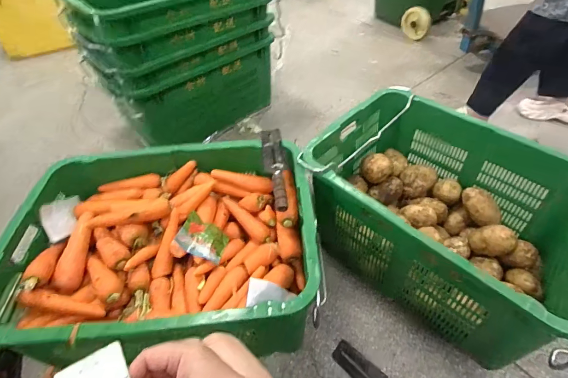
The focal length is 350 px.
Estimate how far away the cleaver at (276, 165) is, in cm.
91.1
